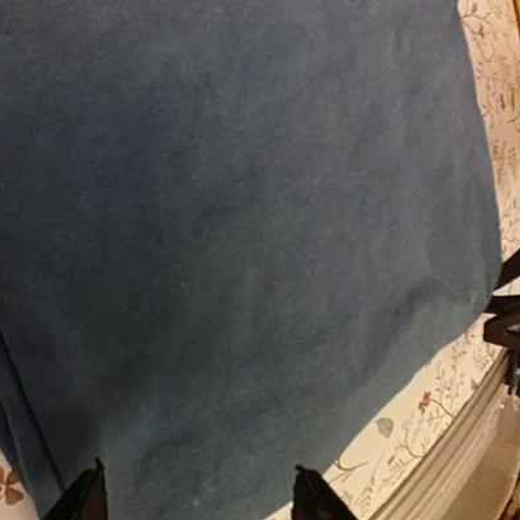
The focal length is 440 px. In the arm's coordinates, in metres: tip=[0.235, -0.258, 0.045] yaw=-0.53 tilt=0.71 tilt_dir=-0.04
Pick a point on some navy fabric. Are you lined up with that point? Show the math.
Navy fabric: at (189, 189)
Where the gripper would land if lowered straight down: (121, 426)
Gap right in the image ≈ 0.025 m
Gap up in the image ≈ 0.068 m
Image right, in the arm's axes = (cos(yaw), sin(yaw)) = (cos(-0.53), sin(-0.53)) = (0.863, -0.506)
Image up, in the arm's axes = (-sin(yaw), cos(yaw)) = (0.506, 0.863)
Move = gap right × image right + gap up × image up = 0.025 × (0.863, -0.506) + 0.068 × (0.506, 0.863) = (0.056, 0.046) m
New position = tip + move = (0.235, -0.258) + (0.056, 0.046) = (0.291, -0.212) m
Distance to move = √(0.056² + 0.046²) = 0.072 m
Lined up (within 0.02 m)? 0.072 ≥ 0.02, so no
